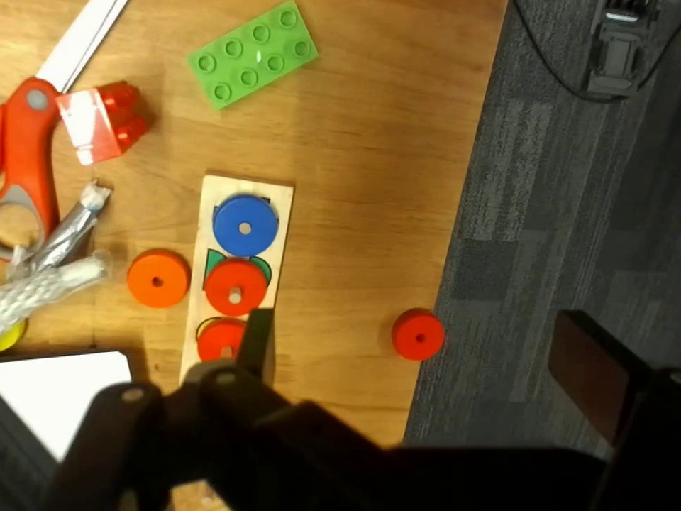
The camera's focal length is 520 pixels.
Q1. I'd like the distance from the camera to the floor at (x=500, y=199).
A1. 133.1 cm

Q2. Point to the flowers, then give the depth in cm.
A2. This photo doesn't show any flowers.

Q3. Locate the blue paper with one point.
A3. No blue paper in view, so I can't say.

